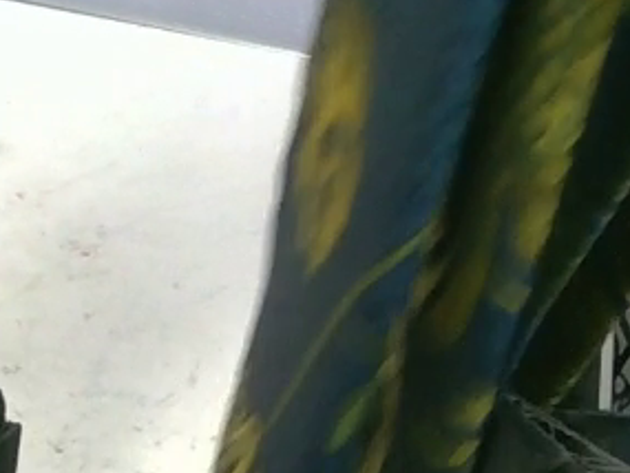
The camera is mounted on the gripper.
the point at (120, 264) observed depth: 25 inches
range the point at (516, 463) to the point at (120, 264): 21 inches
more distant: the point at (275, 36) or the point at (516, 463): The point at (275, 36)
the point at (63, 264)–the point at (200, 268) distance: 4 inches
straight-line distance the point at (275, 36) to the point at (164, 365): 15 inches
